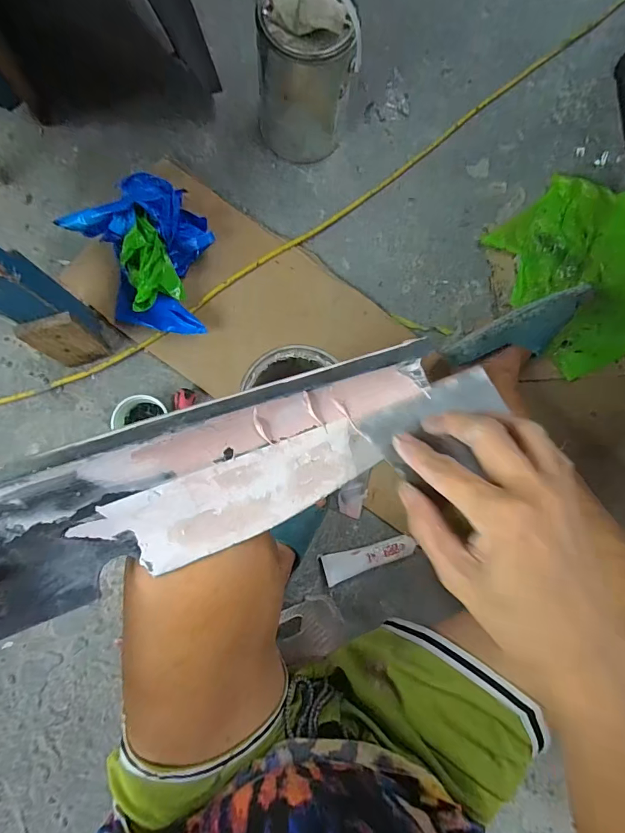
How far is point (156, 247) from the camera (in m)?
0.676
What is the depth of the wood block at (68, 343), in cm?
67.2
